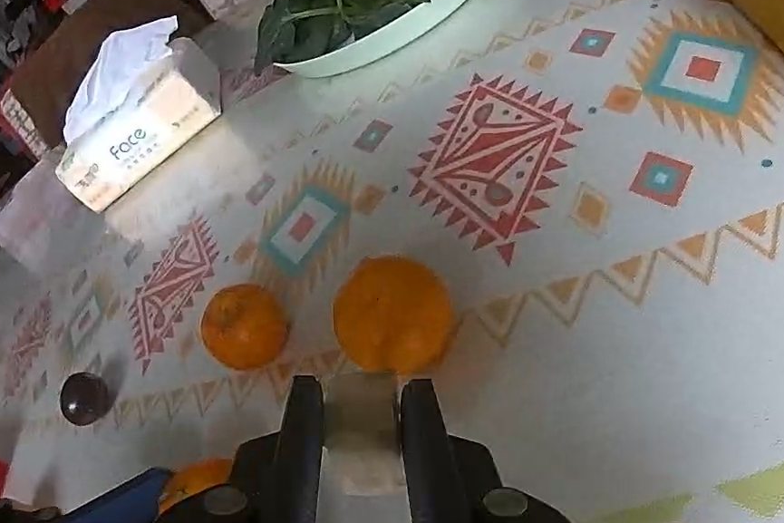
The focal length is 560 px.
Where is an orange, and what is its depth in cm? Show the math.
Position in the image: (390, 309)
Edge pixels: (333, 315), (451, 315)
Apparent size = 451 − 333 = 118 px
Real size ≈ 3.5 cm
Depth = focal length × real size ÷ apparent size = 560 × 3.5 ÷ 118 = 16.6 cm
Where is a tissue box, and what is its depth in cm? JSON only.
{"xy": [179, 92], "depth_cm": 37.5}
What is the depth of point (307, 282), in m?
0.228
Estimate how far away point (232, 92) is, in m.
0.420
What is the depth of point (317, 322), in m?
0.211
